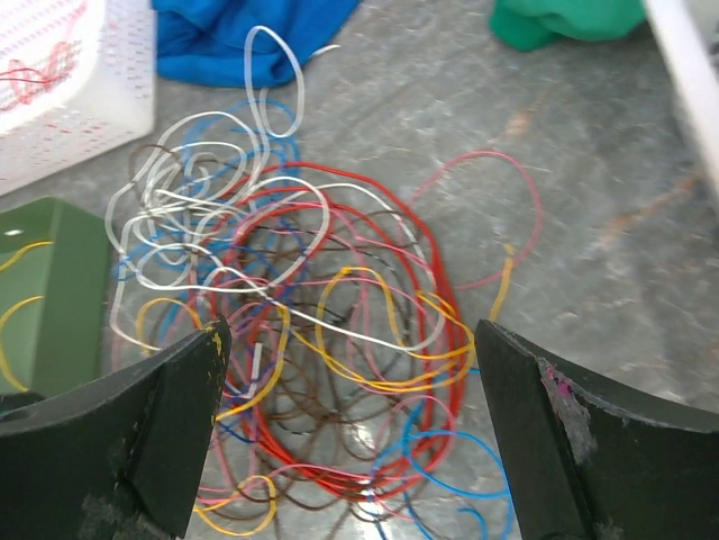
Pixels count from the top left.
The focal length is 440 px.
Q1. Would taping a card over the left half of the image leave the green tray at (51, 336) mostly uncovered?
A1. No

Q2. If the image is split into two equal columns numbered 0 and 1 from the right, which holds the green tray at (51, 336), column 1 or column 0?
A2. Column 1

